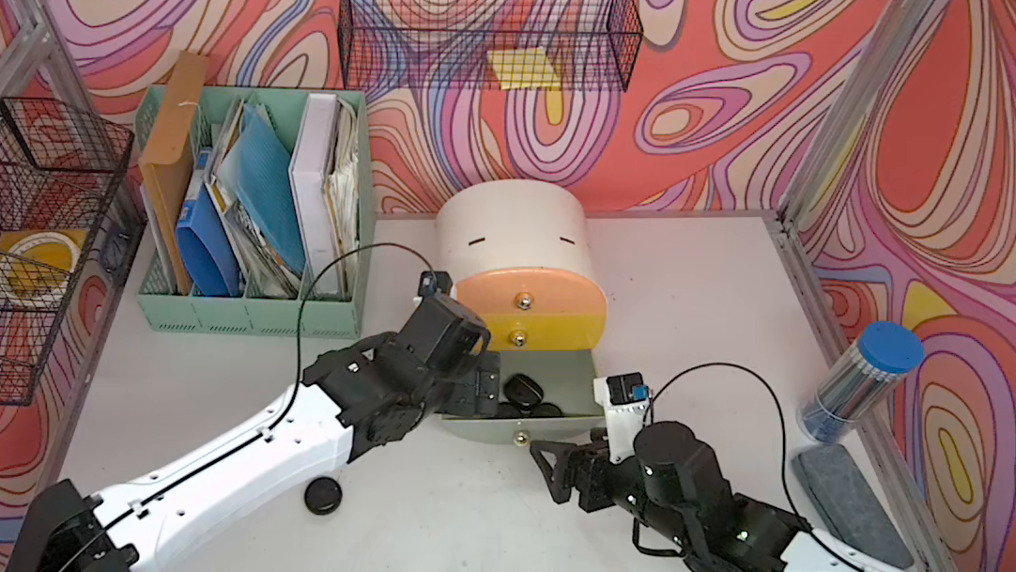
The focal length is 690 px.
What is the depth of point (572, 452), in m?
0.728
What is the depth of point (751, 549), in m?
0.593
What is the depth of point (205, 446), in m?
0.489
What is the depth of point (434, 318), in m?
0.602
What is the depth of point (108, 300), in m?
1.172
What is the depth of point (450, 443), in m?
0.921
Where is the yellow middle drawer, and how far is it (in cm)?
(515, 332), 89.9 cm
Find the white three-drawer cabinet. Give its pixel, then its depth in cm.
(524, 266), 83.0 cm
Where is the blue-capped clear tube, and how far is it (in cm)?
(833, 409), 90.2 cm
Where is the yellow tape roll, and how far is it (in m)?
(36, 266), 0.710 m
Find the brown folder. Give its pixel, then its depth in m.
(166, 172), 0.832 m
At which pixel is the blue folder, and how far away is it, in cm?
(203, 246), 93.2 cm
